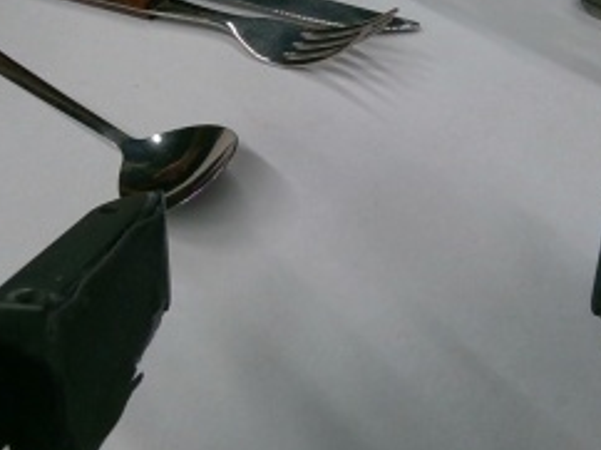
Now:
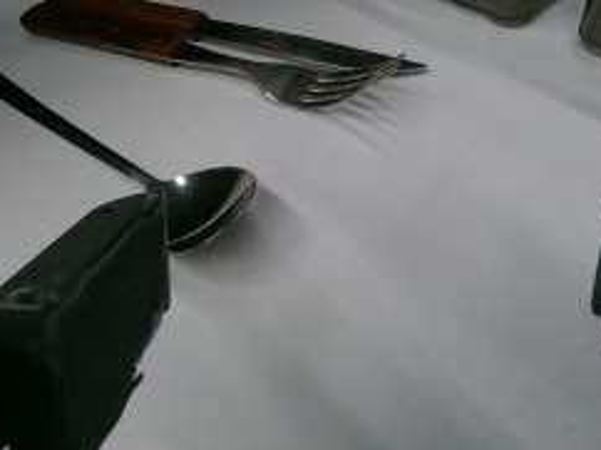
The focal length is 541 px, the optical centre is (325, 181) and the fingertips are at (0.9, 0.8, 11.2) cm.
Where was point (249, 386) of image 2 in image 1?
[229, 358]
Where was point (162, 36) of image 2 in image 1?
out of view
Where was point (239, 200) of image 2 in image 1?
[219, 159]
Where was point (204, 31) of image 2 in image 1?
out of view
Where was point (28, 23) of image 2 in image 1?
out of view
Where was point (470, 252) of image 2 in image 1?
[463, 221]
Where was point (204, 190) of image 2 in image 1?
[182, 148]
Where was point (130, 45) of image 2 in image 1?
out of view
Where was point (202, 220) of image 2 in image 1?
[179, 179]
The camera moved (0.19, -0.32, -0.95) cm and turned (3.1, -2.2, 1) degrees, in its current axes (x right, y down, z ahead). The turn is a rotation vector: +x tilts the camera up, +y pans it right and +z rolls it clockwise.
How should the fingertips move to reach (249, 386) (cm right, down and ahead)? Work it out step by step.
In image 1: (229, 358)
Lens distortion: small
Without the rotation = (229, 358) rotated by (-3.1, 2.2, -1) degrees = (252, 391)
Shift in y = 391 - 386 = 5 px, too small to triangulate
Depth ~ 14.3 cm
Right of the camera = (x - centre x) * depth / focal length = (249 - 325) * 14.3 / 541 = -2.0 cm
Down from the camera = (y - centre y) * depth / focal length = (386 - 181) * 14.3 / 541 = 5.4 cm
Offset = (right, down, depth) - fingertips = (-2.0, 5.4, 14.3) - (0.9, 0.8, 11.2) = (-2.9, 4.6, 3.1) cm
Is that point where the fingertips would close? no
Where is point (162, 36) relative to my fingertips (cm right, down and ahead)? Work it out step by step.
In image 1: out of view, so can't triangulate
Depth ~ 24.4 cm
Right of the camera = (x - centre x) * depth / focal length = (162 - 325) * 24.4 / 541 = -7.4 cm
Down from the camera = (y - centre y) * depth / focal length = (36 - 181) * 24.4 / 541 = -6.5 cm
Offset = (right, down, depth) - fingertips = (-7.4, -6.5, 24.4) - (0.9, 0.8, 11.2) = (-8.3, -7.3, 13.2) cm
Is that point where the fingertips would close? no
